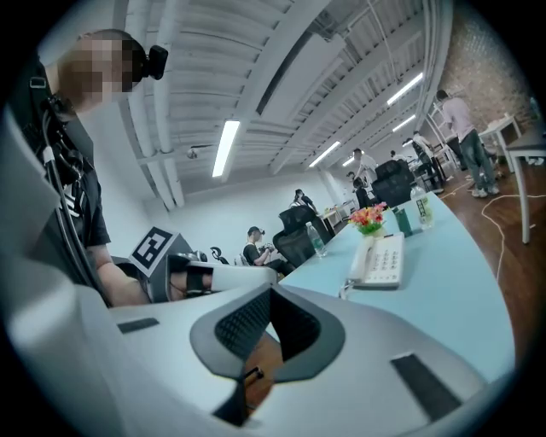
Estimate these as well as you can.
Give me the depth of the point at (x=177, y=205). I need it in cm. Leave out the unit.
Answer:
250.2
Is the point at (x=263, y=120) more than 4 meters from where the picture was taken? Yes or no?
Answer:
no
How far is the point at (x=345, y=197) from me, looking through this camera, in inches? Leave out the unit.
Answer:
197.1
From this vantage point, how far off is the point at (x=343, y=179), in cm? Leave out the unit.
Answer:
509.7
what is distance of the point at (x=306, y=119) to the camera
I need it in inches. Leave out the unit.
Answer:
101.1
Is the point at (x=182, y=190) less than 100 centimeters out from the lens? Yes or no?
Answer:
no
